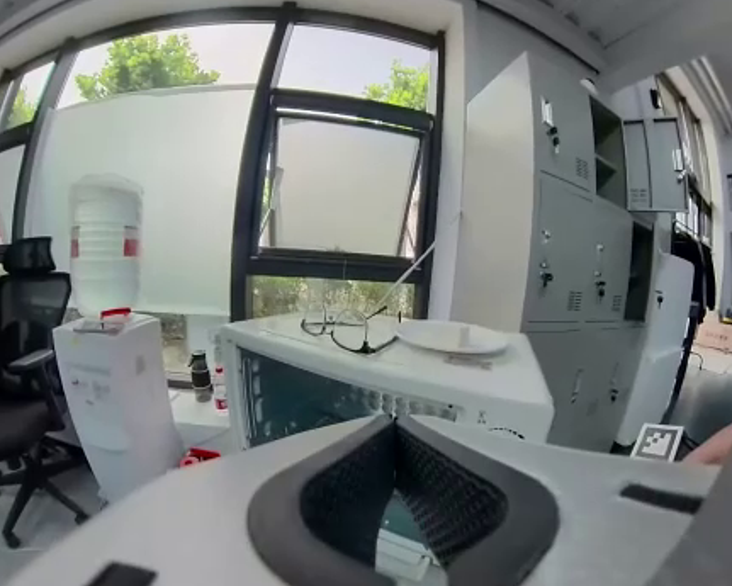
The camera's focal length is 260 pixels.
Tell me how much more distant the spot at (284, 136) is than the spot at (219, 416).
~0.197 m
Find the depth of the spot at (590, 347).
~0.717 m
How far is the spot at (214, 204) from me, looking through this camera?
~1.125 m
